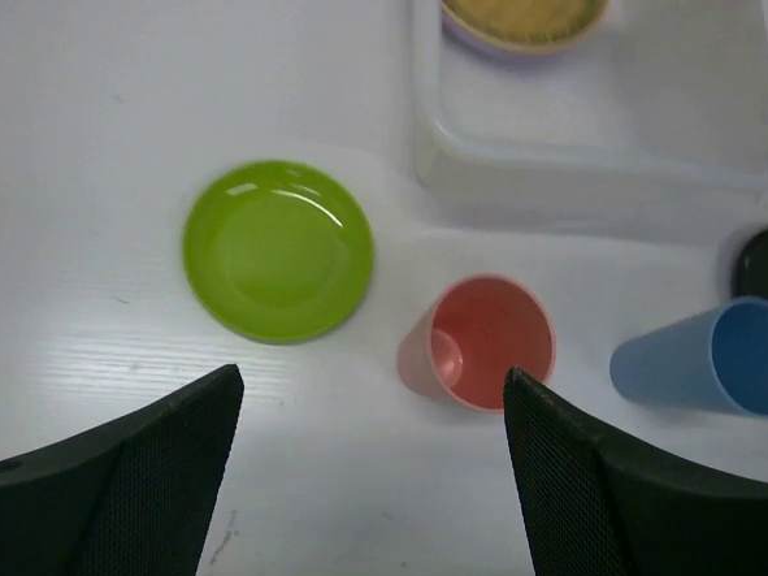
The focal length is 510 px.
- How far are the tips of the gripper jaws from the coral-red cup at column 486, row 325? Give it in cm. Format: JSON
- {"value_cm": 24.1}
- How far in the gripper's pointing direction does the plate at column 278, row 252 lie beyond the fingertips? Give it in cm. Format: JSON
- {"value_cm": 22.3}
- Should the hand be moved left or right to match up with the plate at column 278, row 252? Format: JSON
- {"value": "left"}
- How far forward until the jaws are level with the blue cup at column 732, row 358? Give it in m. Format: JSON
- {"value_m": 0.154}
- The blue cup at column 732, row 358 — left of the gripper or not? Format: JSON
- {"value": false}
